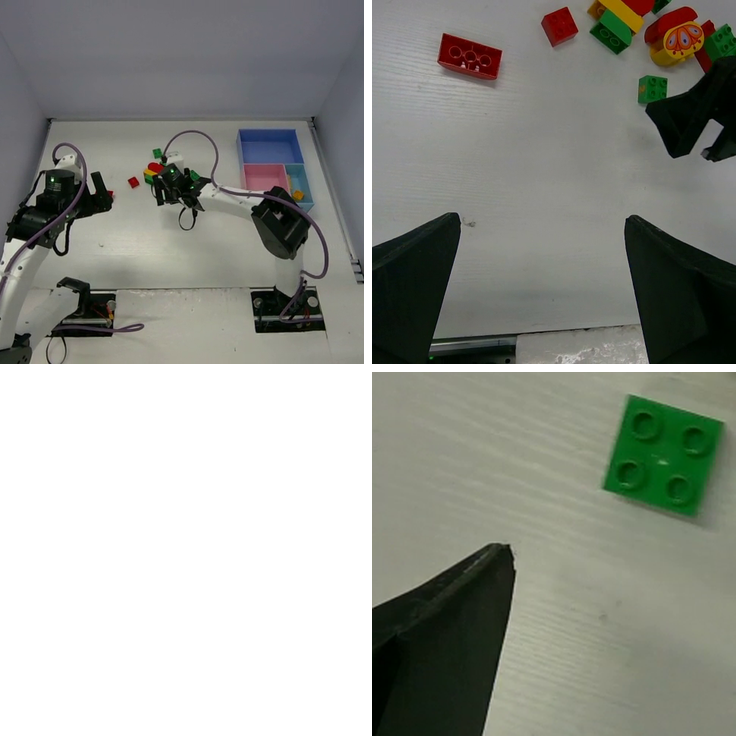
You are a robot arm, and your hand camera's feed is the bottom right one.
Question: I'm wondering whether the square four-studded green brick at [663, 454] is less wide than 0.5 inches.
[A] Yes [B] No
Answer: B

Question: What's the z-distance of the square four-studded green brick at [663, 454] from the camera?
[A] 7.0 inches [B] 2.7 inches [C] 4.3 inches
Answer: A

